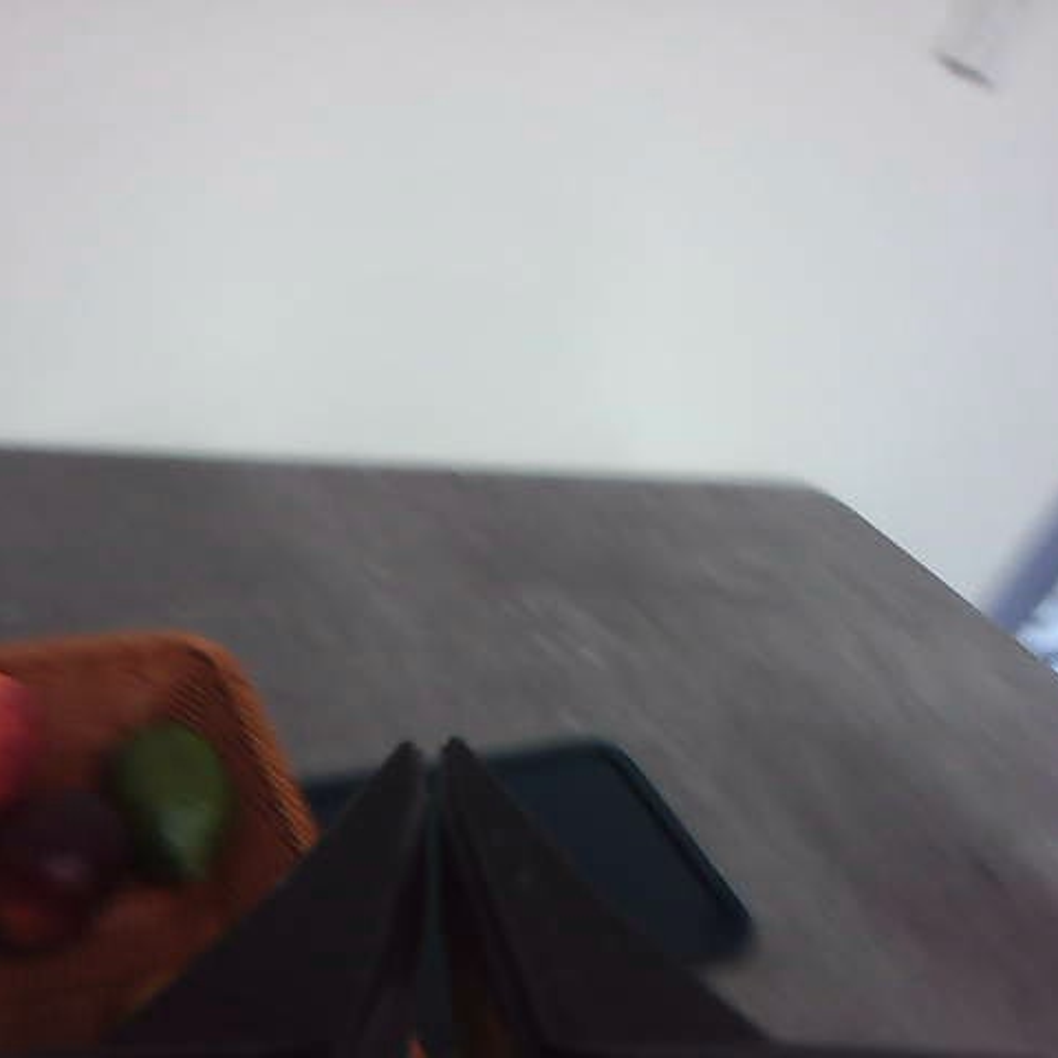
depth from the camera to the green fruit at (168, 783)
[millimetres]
Approx. 454 mm
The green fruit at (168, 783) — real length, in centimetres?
Approx. 7.4 cm
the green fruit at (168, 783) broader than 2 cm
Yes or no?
Yes
